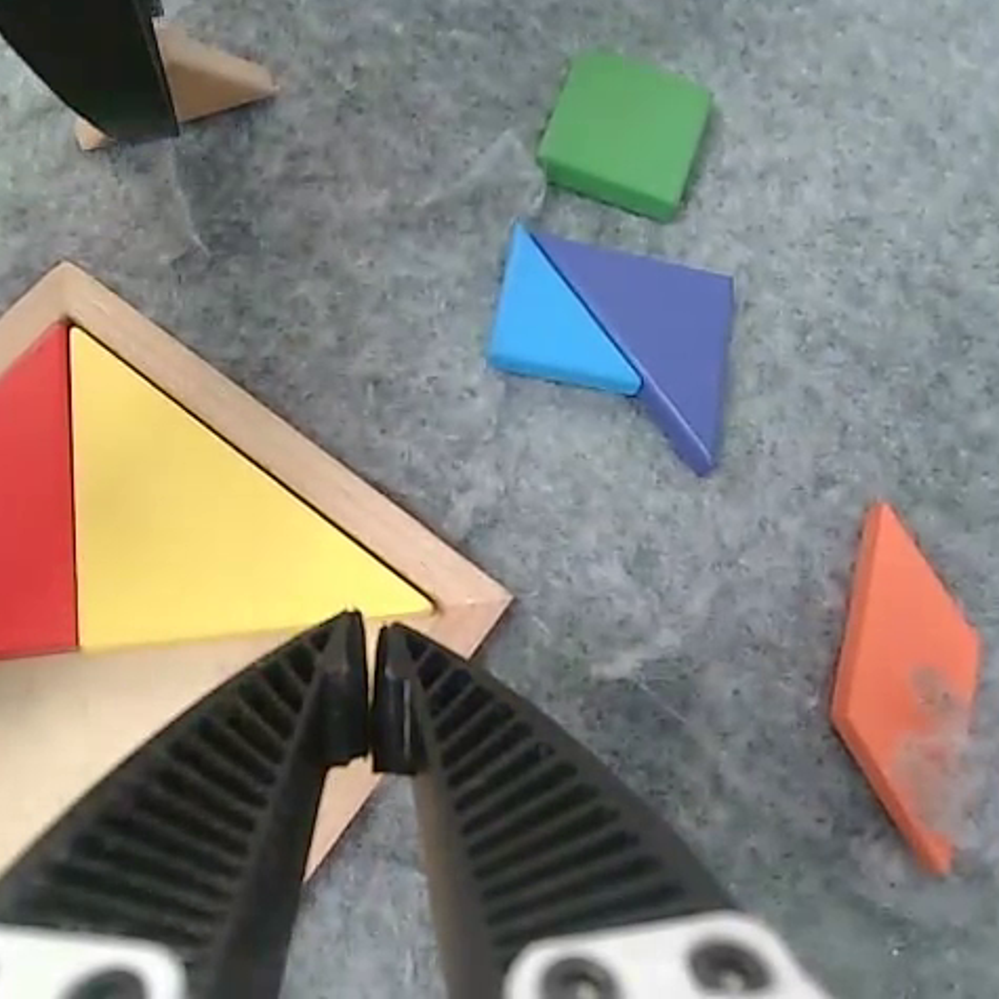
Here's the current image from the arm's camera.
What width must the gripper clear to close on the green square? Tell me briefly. About 3.6 cm, judging by the image.
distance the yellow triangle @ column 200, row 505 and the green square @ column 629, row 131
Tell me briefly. I'd say 13.7 cm.
